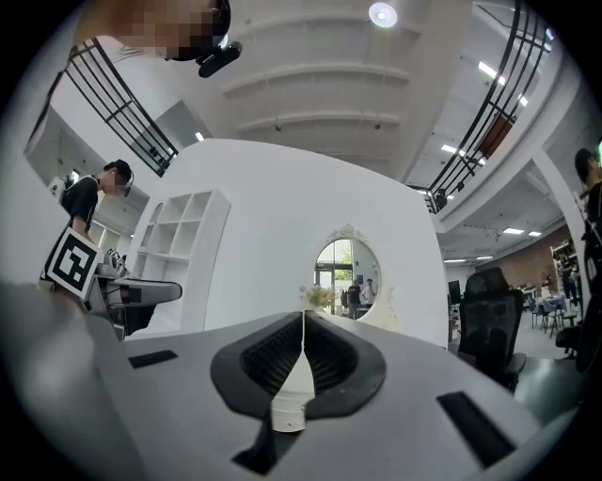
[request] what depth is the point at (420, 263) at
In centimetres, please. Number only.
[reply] 86.1
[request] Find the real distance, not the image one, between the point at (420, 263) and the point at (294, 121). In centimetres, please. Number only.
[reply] 507.4
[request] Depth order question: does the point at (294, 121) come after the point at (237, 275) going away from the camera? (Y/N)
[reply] Y.
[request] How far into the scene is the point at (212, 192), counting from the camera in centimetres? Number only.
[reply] 108.1
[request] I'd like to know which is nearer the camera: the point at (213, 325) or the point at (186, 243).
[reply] point at (213, 325)
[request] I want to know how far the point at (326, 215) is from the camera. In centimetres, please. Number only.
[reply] 110.6
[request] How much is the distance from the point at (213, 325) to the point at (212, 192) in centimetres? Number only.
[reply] 109.4
